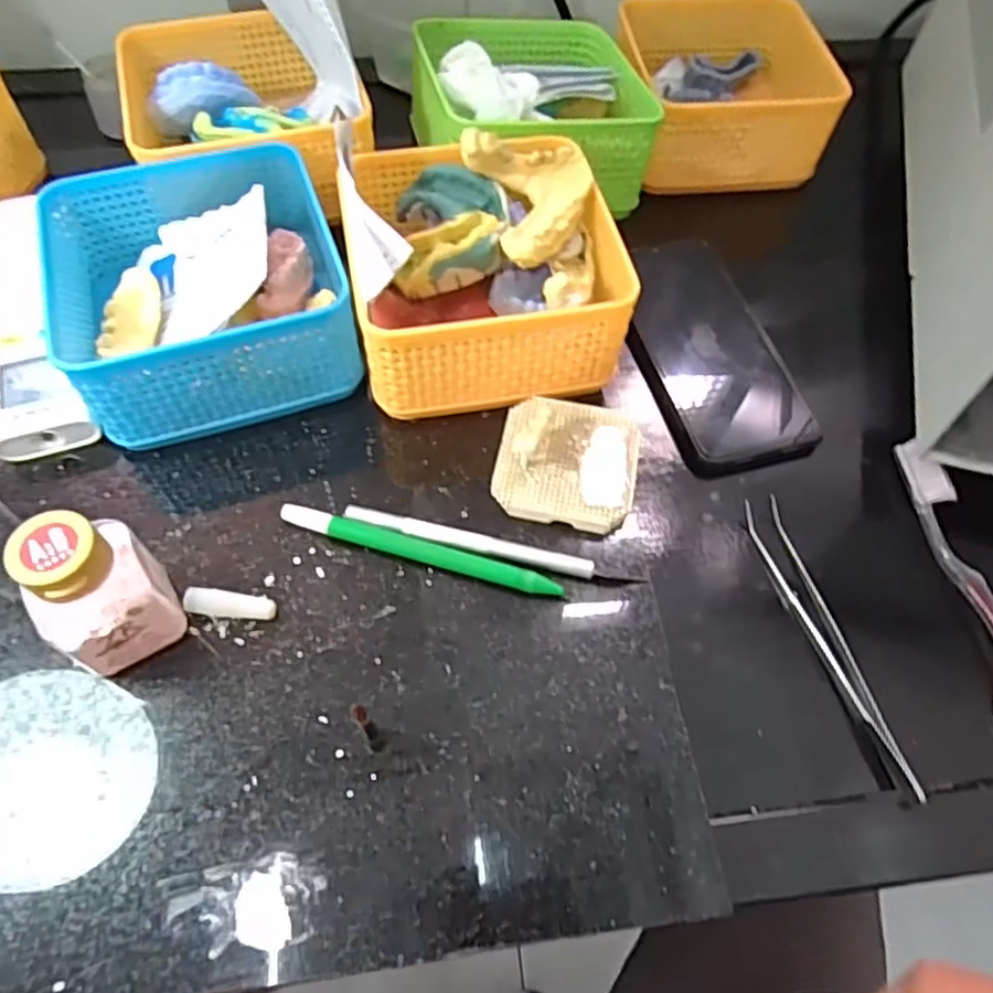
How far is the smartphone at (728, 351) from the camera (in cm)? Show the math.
Edges: (653, 247), (763, 465)
True span parallel to the image plane ≈ 14.2 cm
Span in the image = √((763 − 653)² + (465 − 247)²) = 244 px
Focal length ≈ 710 px
Distance from the camera = focal length × true span / span in the image = 710 × 14.2 / 244 = 41.3 cm
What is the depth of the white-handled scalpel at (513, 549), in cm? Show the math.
Edges: (343, 510), (640, 582)
True span parallel to the image plane ≈ 13.9 cm
Span in the image = √((640 − 343)² + (582 − 510)²) = 306 px
Distance from the camera = focal length × true span / span in the image = 710 × 13.9 / 306 = 32.3 cm
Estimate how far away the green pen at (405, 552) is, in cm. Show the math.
Edges: (281, 511), (565, 592)
True span parallel to the image plane ≈ 13.3 cm
Span in the image = √((565 − 281)² + (592 − 511)²) = 295 px
Distance from the camera = focal length × true span / span in the image = 710 × 13.3 / 295 = 32.0 cm
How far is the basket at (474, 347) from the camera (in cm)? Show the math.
Edges: (351, 281), (639, 281)
True span parallel to the image plane ≈ 14.7 cm
Span in the image = 639 − 351 = 288 px
Distance from the camera = focal length × true span / span in the image = 710 × 14.7 / 288 = 36.2 cm
